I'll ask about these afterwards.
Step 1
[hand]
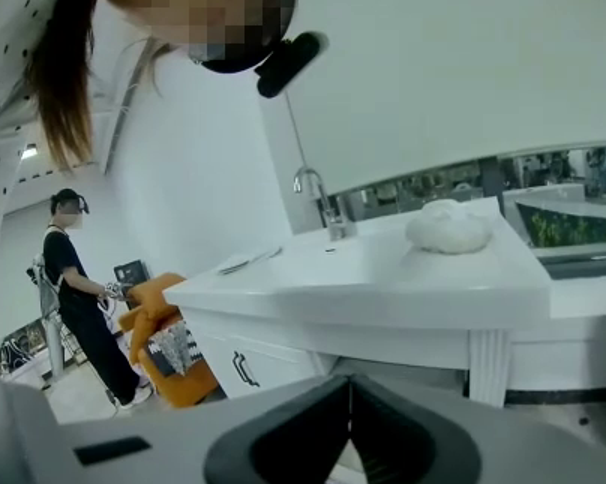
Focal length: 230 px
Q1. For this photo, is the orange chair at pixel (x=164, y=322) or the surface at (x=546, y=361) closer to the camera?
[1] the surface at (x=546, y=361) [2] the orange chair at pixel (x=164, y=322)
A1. 1

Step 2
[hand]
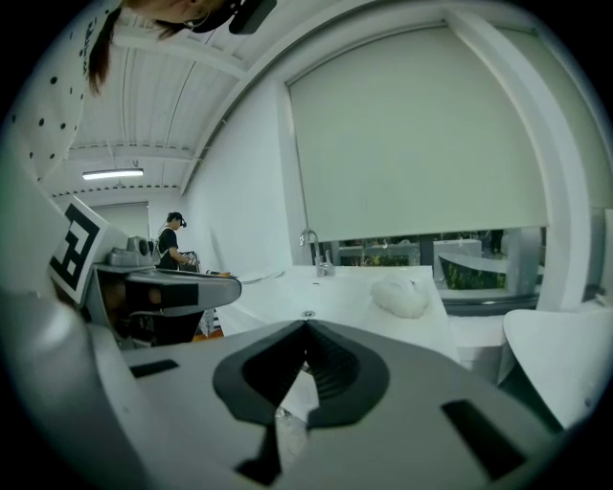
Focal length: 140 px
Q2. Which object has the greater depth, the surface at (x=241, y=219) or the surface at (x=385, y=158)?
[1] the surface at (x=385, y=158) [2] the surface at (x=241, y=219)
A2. 2

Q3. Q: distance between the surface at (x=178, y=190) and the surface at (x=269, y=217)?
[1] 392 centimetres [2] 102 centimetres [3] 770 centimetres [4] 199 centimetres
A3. 1

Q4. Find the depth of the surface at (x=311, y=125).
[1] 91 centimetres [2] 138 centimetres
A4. 1

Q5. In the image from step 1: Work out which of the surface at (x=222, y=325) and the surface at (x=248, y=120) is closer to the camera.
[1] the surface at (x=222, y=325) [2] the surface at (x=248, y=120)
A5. 1

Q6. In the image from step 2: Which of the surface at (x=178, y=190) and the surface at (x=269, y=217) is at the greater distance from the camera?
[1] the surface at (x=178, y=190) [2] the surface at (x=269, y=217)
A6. 1

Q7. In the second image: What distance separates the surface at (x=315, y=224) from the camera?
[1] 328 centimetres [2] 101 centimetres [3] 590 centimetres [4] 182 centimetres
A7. 2

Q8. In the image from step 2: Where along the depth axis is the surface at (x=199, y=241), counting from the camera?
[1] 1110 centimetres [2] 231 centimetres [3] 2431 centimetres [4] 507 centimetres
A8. 2

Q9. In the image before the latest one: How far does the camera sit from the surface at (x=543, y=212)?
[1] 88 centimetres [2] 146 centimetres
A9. 1

